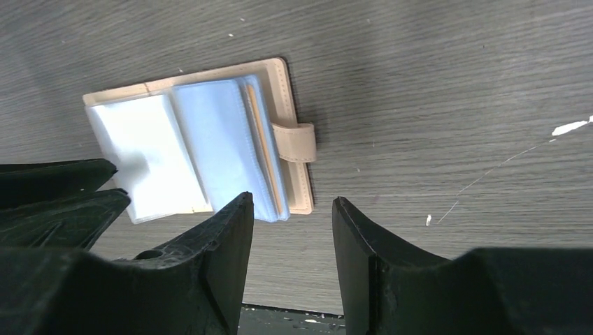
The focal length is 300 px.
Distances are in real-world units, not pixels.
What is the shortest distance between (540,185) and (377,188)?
0.086 metres

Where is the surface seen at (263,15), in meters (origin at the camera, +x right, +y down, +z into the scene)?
(-0.019, -0.085, 0.167)

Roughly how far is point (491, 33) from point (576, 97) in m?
0.050

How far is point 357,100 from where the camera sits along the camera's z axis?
0.562 feet

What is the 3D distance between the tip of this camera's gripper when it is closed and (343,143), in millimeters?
57

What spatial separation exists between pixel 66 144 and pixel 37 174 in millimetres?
94

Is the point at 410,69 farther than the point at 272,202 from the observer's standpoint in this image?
No

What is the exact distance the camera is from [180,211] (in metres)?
0.242

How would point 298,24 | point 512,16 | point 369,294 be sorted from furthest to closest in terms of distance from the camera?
point 298,24, point 512,16, point 369,294

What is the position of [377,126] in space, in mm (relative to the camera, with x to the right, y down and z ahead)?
(46, -24, 174)

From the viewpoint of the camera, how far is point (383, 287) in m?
0.062

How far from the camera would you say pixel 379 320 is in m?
0.067

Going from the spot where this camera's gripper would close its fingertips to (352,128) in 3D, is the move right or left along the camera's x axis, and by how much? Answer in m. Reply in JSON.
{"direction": "right", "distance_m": 0.035}

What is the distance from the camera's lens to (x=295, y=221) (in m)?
0.225

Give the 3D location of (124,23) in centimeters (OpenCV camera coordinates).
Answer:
(-11.4, -9.5, 19.5)

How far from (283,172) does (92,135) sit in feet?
0.567

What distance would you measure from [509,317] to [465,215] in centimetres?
17.0

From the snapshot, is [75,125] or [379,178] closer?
[379,178]

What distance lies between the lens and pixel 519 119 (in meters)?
0.151

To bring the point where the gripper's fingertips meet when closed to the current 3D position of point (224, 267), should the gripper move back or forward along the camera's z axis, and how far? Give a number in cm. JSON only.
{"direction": "back", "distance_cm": 6.0}

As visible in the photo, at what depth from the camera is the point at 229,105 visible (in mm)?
175

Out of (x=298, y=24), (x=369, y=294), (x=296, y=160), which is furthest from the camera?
(x=296, y=160)

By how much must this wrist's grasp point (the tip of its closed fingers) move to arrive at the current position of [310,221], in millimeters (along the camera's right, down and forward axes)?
(12, 22, 71)

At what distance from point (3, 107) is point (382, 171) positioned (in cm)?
33.4

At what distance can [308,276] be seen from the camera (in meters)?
0.246

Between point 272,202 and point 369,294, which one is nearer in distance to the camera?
point 369,294

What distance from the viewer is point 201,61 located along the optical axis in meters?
0.191
